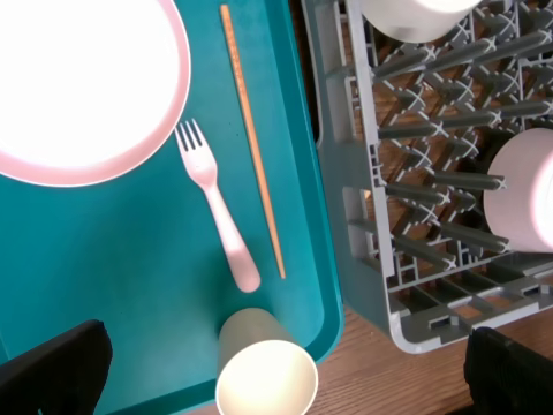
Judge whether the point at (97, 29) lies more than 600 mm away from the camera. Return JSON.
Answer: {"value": false}
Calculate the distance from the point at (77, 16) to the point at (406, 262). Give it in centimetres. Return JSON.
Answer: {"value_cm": 35.5}
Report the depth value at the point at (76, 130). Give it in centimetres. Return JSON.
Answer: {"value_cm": 29.4}
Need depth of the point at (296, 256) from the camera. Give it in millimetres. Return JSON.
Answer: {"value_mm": 357}
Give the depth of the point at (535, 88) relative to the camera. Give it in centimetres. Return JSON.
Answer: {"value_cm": 37.0}
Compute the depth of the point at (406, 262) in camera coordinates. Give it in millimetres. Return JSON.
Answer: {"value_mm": 374}
